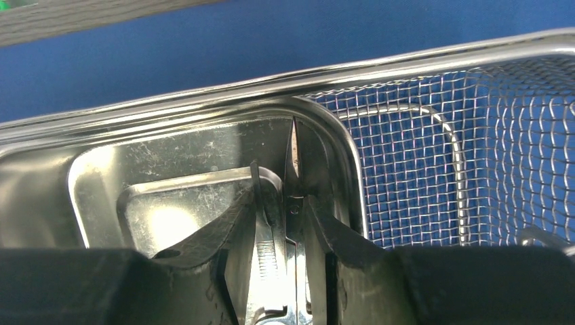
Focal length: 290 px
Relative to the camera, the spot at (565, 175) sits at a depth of 10.5 centimetres.
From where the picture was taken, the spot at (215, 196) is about 16.0 centimetres away.
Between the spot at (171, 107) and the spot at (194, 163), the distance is 7.0 centimetres.
